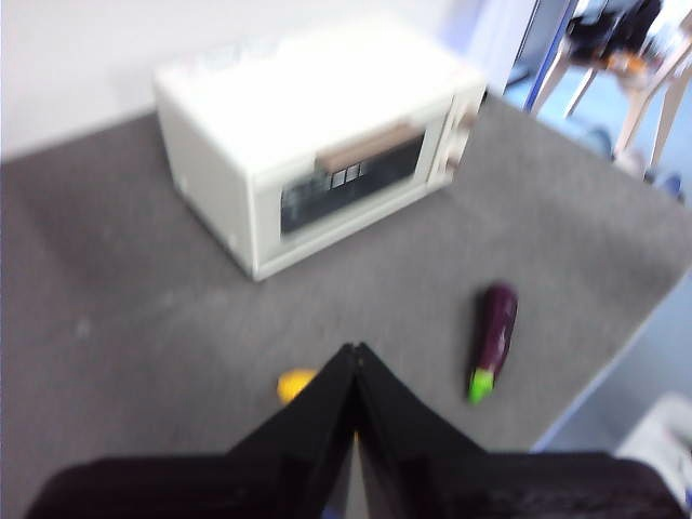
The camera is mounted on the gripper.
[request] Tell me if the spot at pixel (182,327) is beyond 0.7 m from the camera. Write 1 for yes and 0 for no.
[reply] 0
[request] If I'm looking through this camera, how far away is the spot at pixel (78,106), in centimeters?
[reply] The range from the camera to the spot at pixel (78,106) is 74.6 cm.
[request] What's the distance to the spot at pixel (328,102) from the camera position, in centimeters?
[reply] Seen from the camera, the spot at pixel (328,102) lies at a depth of 54.7 cm.
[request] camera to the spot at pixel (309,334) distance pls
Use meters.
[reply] The spot at pixel (309,334) sits 0.586 m from the camera.
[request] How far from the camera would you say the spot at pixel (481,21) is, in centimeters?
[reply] From the lens, the spot at pixel (481,21) is about 130.0 cm away.
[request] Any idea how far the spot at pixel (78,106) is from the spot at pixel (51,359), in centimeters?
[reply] In the real scene, the spot at pixel (78,106) and the spot at pixel (51,359) are separated by 41.2 cm, point to point.
